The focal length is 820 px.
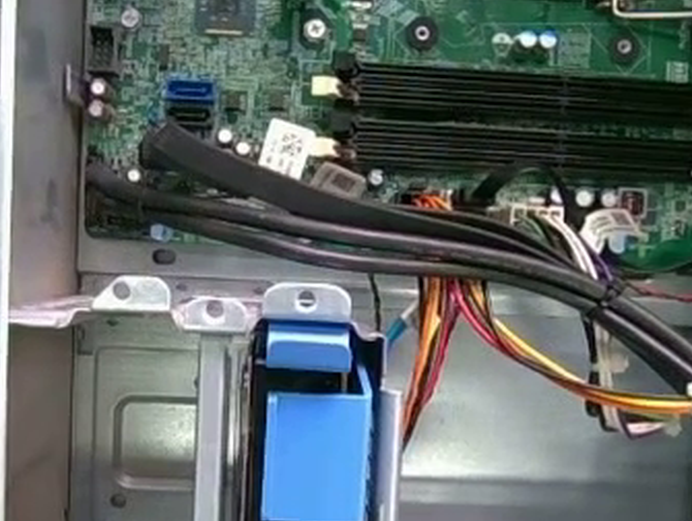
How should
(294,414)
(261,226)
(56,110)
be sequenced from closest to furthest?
(294,414) → (261,226) → (56,110)

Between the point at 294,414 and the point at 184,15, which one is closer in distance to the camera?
the point at 294,414

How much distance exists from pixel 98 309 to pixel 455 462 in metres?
0.20

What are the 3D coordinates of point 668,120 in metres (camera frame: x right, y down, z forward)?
(0.117, -0.050, 0.308)

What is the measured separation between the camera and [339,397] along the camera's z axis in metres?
0.16

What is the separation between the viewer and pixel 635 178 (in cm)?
30.8

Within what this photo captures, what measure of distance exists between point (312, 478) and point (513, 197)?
0.554 feet

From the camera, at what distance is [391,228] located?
234 millimetres

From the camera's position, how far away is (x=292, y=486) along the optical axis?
159 mm

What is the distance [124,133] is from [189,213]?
7.4 centimetres

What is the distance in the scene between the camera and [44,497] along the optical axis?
10.26 inches

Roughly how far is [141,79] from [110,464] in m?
0.14

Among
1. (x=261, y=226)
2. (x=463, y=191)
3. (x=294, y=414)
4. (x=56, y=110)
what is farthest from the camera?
(x=463, y=191)

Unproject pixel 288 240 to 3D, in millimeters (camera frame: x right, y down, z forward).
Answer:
(-16, -5, 230)

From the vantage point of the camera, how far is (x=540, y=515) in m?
0.32

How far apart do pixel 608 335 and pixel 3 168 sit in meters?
0.19

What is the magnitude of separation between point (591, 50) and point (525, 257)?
0.11 metres

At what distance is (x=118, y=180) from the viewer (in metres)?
0.26

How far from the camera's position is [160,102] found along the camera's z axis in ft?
0.97

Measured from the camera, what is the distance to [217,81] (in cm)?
29.8

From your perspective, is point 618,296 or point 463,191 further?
point 463,191

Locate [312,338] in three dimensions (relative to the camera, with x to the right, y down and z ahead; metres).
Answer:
(-0.006, 0.015, 0.157)
